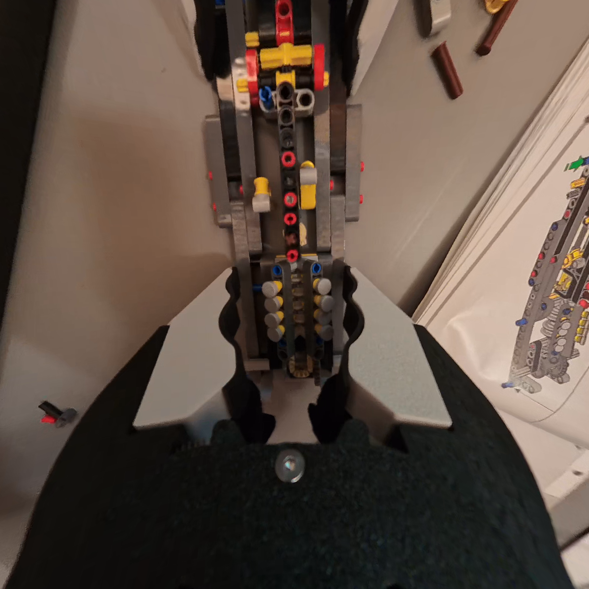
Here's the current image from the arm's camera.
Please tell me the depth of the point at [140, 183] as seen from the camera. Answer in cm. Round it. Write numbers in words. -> Fourteen centimetres
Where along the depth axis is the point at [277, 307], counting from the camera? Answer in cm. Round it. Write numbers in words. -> Twelve centimetres
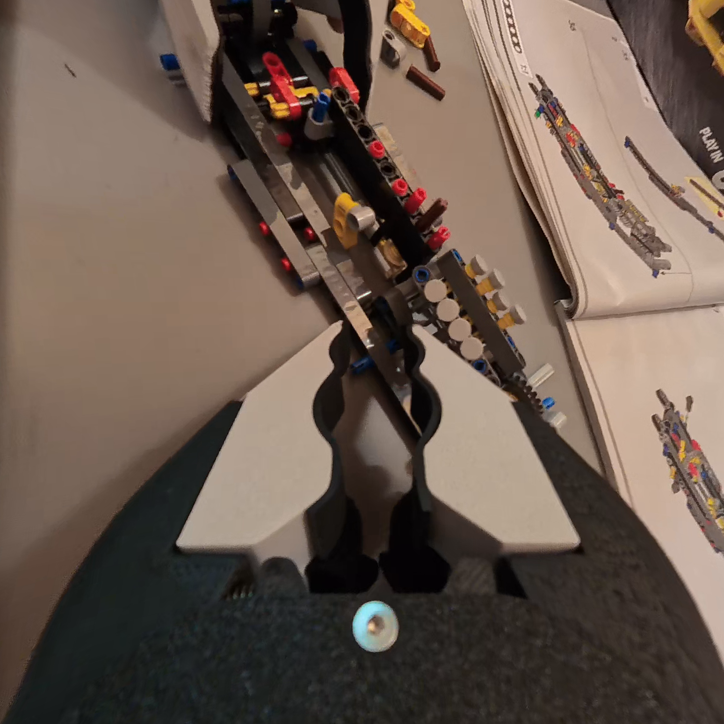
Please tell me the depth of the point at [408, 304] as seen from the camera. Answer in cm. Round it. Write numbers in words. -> Fifteen centimetres
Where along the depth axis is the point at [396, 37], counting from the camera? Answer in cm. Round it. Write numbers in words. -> Twenty-one centimetres
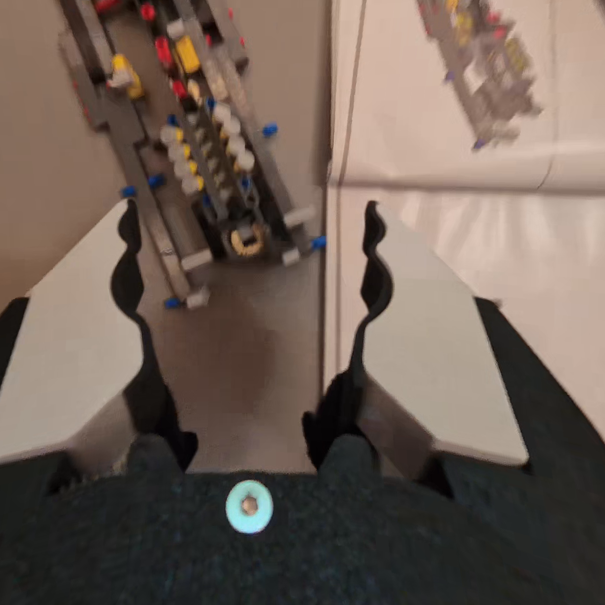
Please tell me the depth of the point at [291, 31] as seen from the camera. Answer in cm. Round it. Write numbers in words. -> Nineteen centimetres
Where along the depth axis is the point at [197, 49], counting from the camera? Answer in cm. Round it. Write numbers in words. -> Seventeen centimetres
